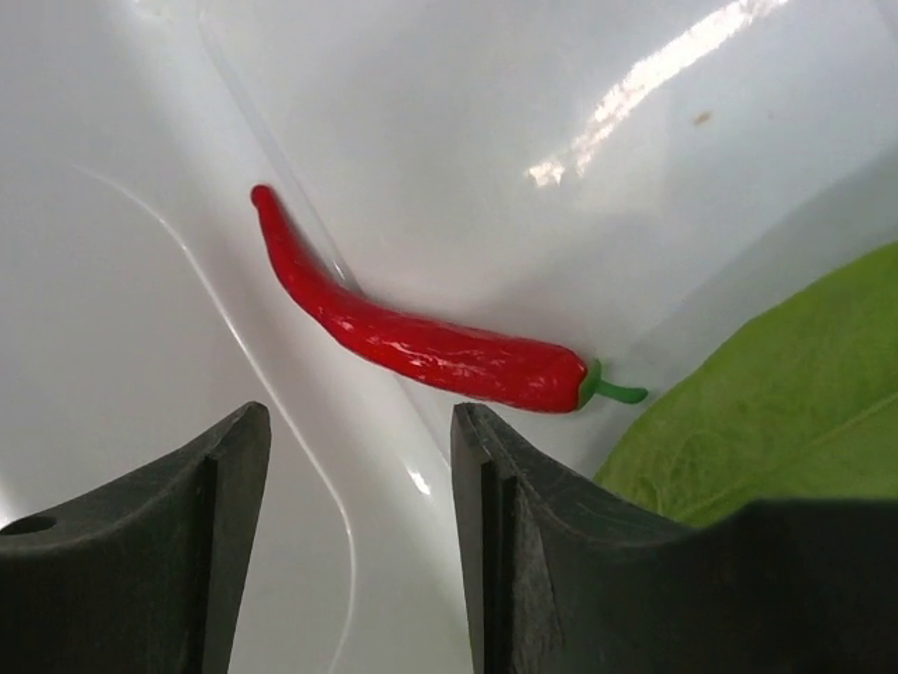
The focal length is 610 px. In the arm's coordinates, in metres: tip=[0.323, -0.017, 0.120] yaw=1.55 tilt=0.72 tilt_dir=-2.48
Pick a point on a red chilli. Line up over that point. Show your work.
Red chilli: at (521, 372)
Going straight down, the gripper lands at: (495, 308)
Error right in the image ≈ 0.018 m
Error up in the image ≈ -0.016 m
Image right, in the arm's axes = (cos(yaw), sin(yaw)) = (cos(1.55), sin(1.55)) = (0.021, 1.000)
Image up, in the arm's axes = (-sin(yaw), cos(yaw)) = (-1.000, 0.021)
Move = error right × image right + error up × image up = 0.018 × (0.021, 1.000) + (-0.016) × (-1.000, 0.021) = (0.016, 0.018) m
Target = tip + move = (0.323, -0.017) + (0.016, 0.018) = (0.339, 0.001) m
Length of the move = √(0.016² + 0.018²) = 0.024 m
Lined up before moving (within 0.02 m)? 0.024 ≥ 0.02, so no
